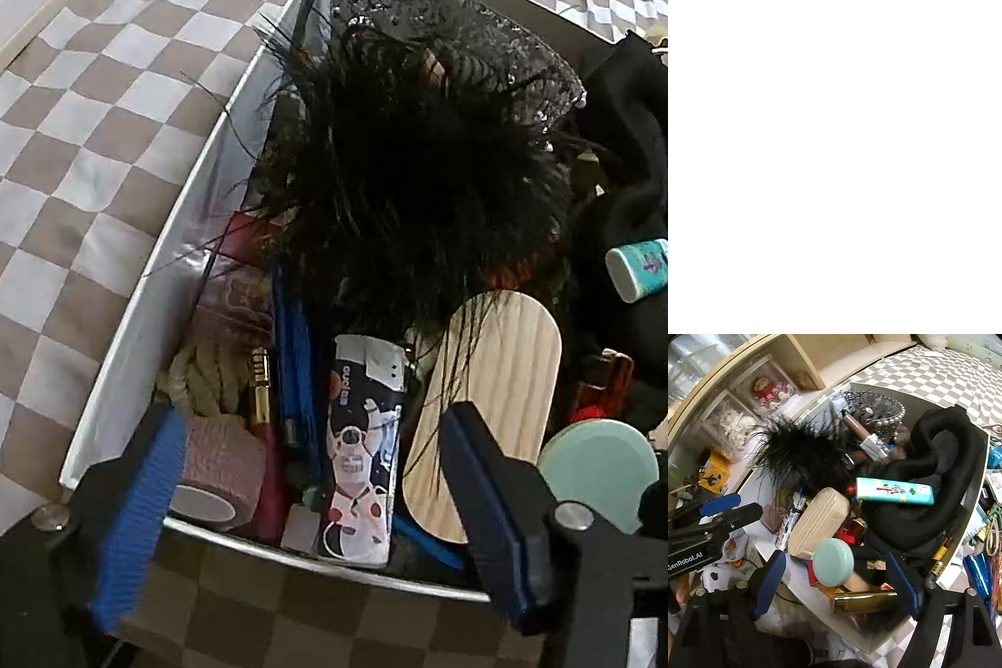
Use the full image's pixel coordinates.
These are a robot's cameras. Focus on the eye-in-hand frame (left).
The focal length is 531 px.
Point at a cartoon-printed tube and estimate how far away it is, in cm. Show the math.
Pixel: (361, 446)
Opposite edges: (325, 446), (396, 455)
Apparent size = √((396 - 325)² + (455 - 446)²) = 72 px
True size ≈ 2.4 cm
Depth = focal length × true size / apparent size = 531 × 2.4 / 72 = 17.7 cm
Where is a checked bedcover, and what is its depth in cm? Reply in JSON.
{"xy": [12, 171], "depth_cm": 29.0}
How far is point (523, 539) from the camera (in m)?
0.07
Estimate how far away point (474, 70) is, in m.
0.26
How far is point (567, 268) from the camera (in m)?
0.21
